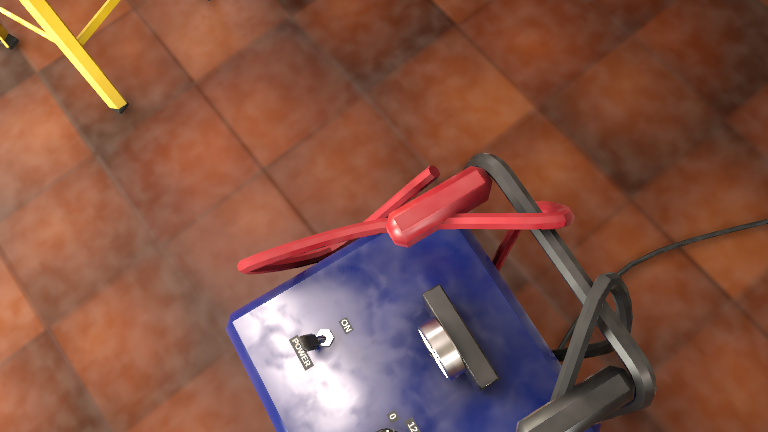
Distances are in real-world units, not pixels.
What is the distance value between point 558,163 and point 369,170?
404 millimetres

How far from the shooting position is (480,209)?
1.341 m

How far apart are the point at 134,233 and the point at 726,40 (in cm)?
137.0

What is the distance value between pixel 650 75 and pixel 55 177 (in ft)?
4.405

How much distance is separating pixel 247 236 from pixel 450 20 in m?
0.680

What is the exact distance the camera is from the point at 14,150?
1.459 m

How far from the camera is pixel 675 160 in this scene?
4.410 ft

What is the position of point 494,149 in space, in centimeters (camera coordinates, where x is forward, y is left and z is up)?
(138.0, -23.9, 14.4)

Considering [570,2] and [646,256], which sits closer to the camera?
[646,256]

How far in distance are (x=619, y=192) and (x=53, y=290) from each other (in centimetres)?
120.8

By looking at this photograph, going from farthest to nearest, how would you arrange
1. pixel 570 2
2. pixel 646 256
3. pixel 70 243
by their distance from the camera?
pixel 570 2, pixel 70 243, pixel 646 256

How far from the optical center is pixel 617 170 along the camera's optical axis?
1.346 m

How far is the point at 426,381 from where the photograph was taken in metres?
0.613

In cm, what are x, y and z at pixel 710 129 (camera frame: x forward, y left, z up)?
(136.0, -69.5, 18.4)

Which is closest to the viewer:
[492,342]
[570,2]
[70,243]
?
[492,342]

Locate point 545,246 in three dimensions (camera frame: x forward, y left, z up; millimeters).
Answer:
(529, -134, -25)

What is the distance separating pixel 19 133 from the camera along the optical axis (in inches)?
57.95

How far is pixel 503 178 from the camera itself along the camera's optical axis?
0.546m

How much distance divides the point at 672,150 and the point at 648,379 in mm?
986

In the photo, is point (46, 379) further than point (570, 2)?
No

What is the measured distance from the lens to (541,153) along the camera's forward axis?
4.493 ft

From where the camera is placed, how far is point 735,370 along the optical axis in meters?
1.209

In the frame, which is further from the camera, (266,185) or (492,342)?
(266,185)
